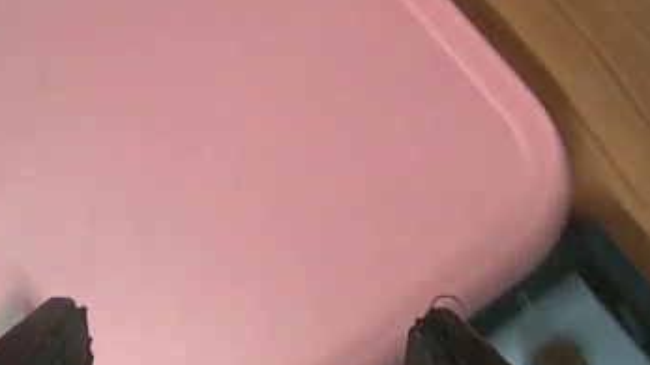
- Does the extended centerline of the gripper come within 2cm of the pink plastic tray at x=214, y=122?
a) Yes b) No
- b
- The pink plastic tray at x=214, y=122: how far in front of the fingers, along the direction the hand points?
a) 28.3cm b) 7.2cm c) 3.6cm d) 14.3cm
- d
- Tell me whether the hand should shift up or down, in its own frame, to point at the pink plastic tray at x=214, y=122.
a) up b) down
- b
